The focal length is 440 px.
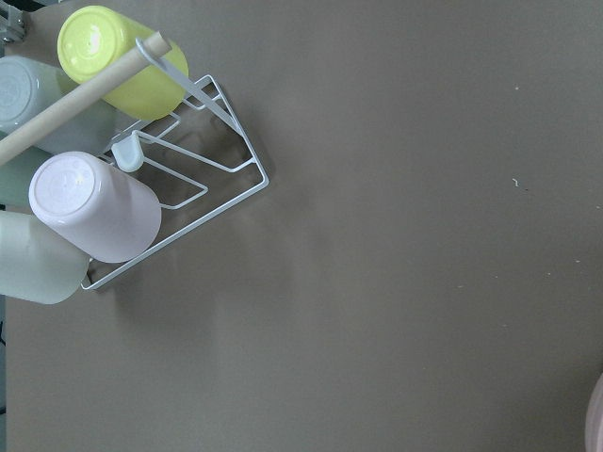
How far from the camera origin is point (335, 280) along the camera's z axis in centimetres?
41.7

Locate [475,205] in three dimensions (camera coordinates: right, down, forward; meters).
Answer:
(0.157, -0.021, 0.396)

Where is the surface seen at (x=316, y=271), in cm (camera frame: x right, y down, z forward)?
(1.4, 4.2, 42.2)

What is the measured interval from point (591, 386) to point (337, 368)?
213 millimetres

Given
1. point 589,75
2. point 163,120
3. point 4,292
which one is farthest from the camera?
point 163,120

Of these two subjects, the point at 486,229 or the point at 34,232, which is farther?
the point at 486,229

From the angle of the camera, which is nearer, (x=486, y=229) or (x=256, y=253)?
(x=486, y=229)

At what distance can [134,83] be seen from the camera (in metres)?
0.329

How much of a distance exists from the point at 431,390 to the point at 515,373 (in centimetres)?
7.3

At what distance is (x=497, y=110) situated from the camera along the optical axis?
399 millimetres

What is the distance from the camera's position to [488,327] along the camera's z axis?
385 mm

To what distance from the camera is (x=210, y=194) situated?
1.480ft

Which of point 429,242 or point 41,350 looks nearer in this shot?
point 429,242

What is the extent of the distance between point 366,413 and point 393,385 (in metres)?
0.036

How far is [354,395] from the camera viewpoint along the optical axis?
1.325 ft

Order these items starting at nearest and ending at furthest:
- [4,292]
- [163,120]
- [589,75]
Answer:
[4,292] < [589,75] < [163,120]

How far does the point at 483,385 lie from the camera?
1.251 feet

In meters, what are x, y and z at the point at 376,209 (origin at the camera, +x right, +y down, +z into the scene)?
(0.070, -0.018, 0.415)

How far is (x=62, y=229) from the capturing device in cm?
30.6

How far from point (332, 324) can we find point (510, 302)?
0.521 feet

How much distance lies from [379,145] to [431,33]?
0.118m

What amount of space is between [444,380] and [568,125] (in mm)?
251

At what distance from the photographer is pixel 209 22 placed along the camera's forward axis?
0.470 meters
